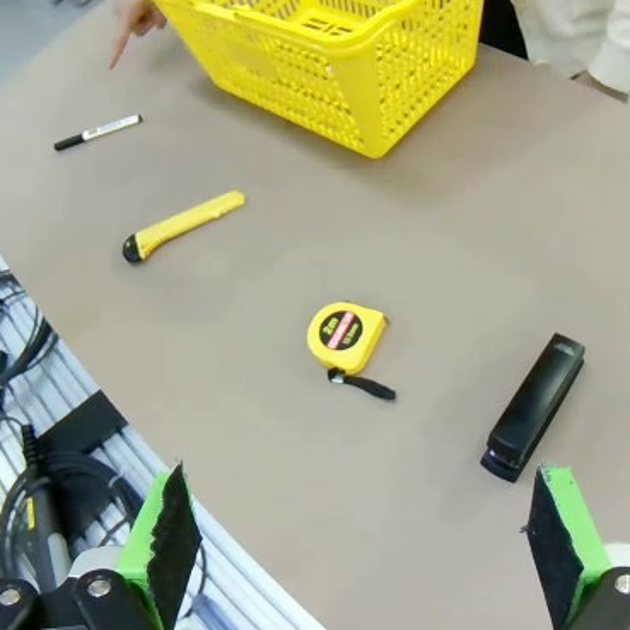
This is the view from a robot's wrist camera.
How long is the stapler @ 535,405 in actual size? I need it in mm. Roughly is fine. 120 millimeters.
I need to know which is nearer the camera, the basket @ 323,4 or the stapler @ 535,405. The stapler.
